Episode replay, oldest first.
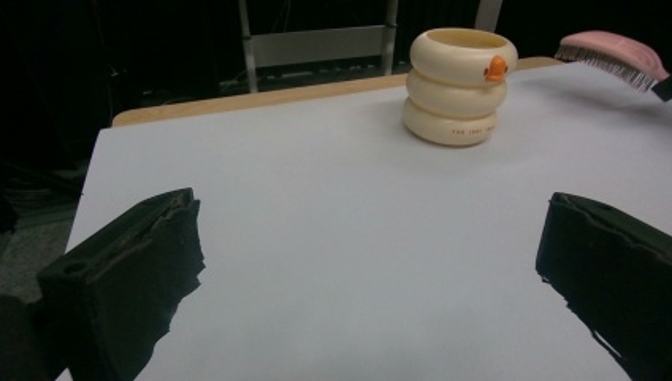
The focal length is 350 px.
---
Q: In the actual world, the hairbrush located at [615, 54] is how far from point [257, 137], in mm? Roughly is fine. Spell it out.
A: four hundred forty-seven millimetres
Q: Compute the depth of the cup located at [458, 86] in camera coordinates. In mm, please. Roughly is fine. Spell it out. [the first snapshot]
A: three hundred twenty-five millimetres
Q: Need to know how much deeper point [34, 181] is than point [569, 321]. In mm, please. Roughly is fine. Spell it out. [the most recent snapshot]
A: nine hundred nineteen millimetres
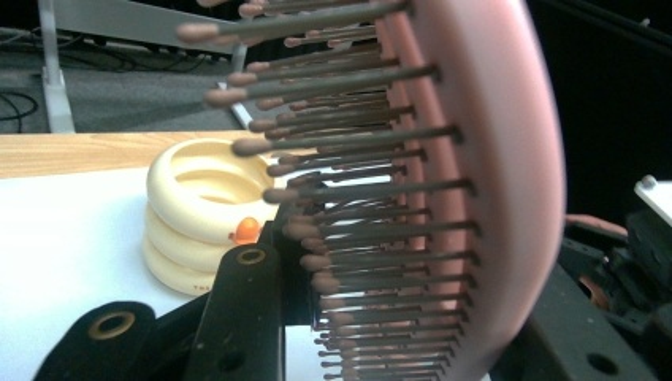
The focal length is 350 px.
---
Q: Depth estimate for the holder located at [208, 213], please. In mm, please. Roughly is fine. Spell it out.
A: two hundred twenty-seven millimetres
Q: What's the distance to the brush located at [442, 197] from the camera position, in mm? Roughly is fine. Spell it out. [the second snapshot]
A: fifty-five millimetres
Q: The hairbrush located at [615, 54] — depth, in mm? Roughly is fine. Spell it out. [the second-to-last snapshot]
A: four hundred twenty-two millimetres
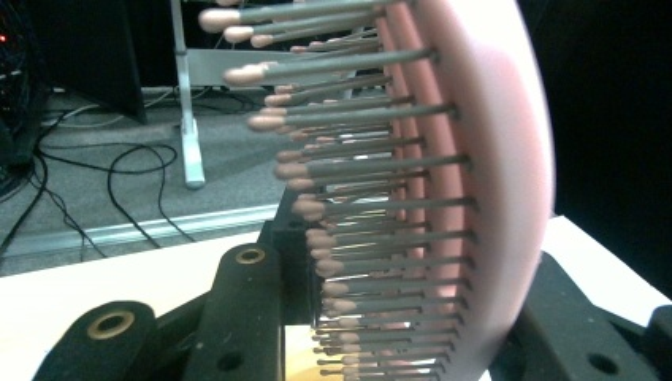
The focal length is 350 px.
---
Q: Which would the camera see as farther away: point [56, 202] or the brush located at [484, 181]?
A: point [56, 202]
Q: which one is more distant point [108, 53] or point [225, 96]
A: point [225, 96]
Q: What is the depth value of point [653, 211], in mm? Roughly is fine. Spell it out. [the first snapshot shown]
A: two hundred eighty-six millimetres
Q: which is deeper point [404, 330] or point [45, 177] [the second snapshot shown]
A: point [45, 177]
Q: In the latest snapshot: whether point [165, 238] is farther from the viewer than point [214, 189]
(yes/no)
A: no
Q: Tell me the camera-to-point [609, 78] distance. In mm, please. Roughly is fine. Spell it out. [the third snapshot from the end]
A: five hundred fifty-one millimetres
